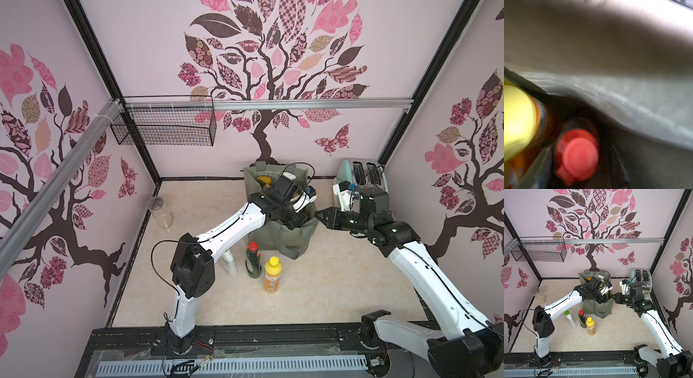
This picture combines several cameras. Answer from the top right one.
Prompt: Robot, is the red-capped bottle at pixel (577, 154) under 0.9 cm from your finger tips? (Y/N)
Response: N

